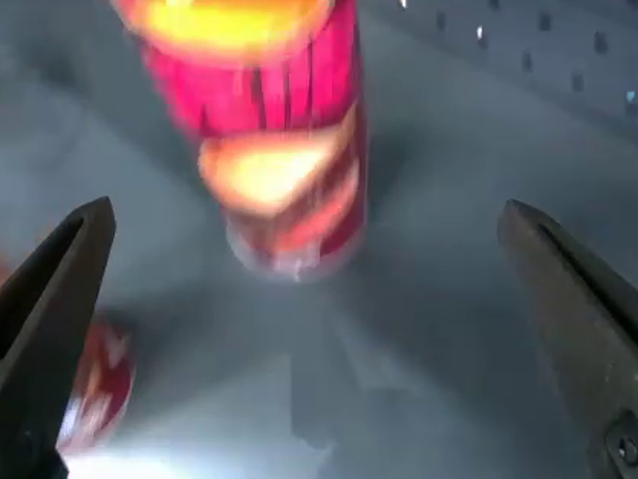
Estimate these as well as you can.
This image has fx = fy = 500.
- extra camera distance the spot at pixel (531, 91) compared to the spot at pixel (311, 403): 2.4 in.
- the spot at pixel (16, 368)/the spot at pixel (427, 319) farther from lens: The spot at pixel (427, 319).
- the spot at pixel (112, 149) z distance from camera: 10.2 in.
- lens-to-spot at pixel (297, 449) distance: 7.6 in.
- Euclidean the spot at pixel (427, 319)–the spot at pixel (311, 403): 2.3 in.
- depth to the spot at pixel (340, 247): 8.5 in.
